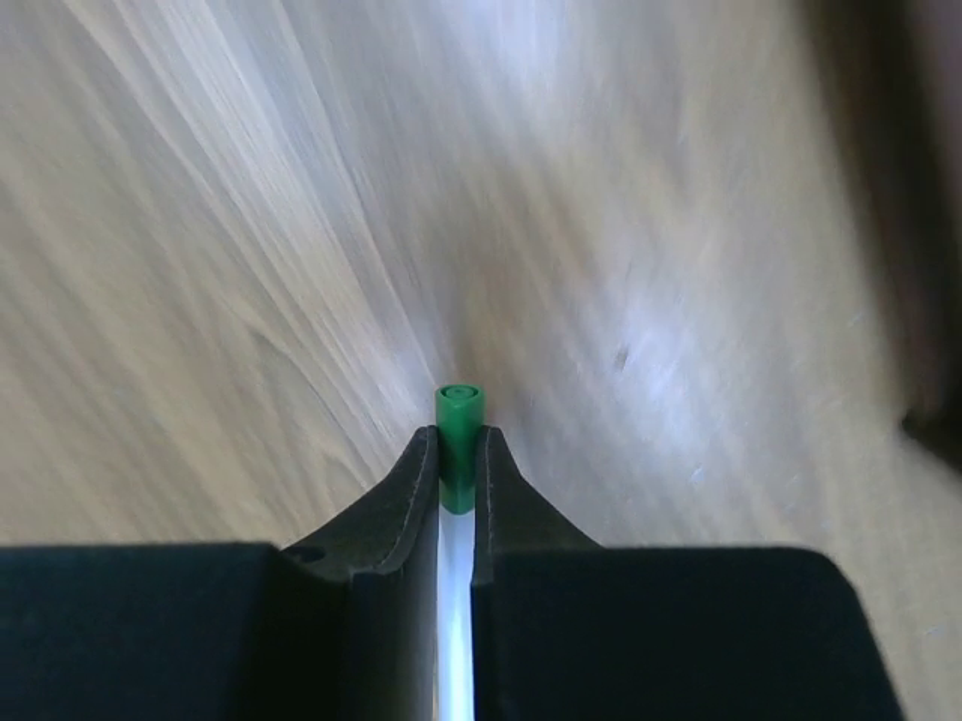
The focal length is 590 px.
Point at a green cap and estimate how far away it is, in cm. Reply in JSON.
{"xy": [459, 410], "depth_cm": 13.6}
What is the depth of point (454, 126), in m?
0.159
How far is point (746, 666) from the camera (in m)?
0.030
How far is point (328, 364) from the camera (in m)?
0.181
